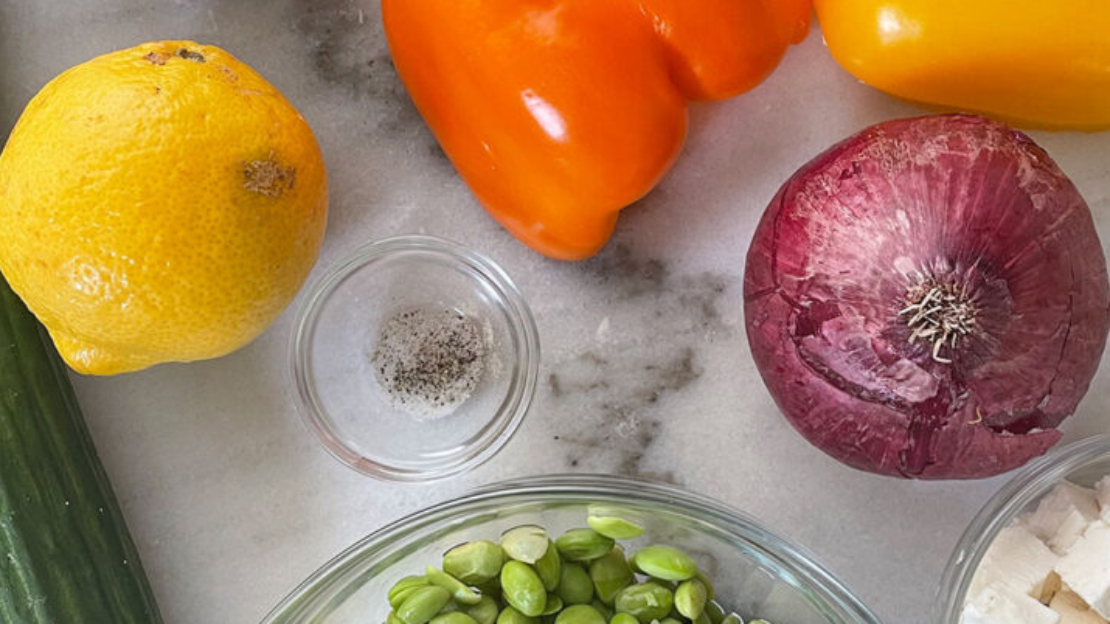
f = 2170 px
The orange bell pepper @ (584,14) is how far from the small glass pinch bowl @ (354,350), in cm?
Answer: ~9.7 cm
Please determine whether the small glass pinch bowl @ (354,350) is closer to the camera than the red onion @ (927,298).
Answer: No.
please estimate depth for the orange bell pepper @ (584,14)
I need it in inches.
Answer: Somewhere near 18.8 in.
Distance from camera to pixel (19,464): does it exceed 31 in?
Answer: No.
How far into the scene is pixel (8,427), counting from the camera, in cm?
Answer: It's roughly 47.1 cm from the lens.
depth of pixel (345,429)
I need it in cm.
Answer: About 50.2 cm.
